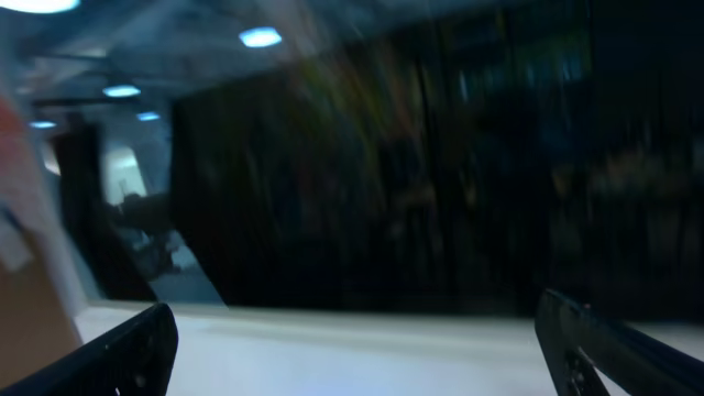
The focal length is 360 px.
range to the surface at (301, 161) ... 67.4 cm
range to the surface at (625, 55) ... 43.4 cm
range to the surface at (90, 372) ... 6.4 cm
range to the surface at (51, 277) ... 90.1 cm
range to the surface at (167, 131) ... 77.7 cm
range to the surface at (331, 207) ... 67.0 cm
